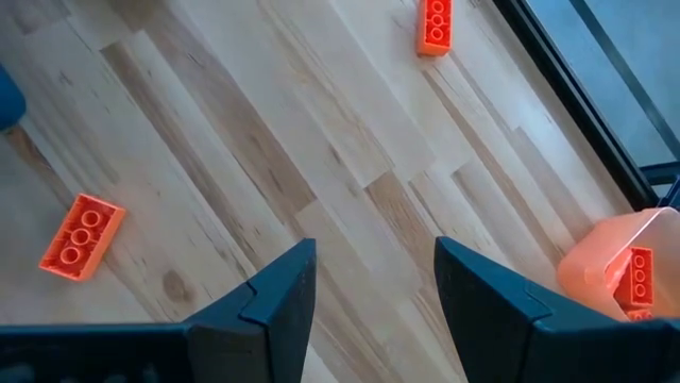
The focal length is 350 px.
What's the camera's distance to the orange-red block at x=633, y=294? Give it in inches. Leave out the unit. 15.6
The length of the orange block at x=71, y=259 is what? Give it in inches. Leave out the unit. 2.6
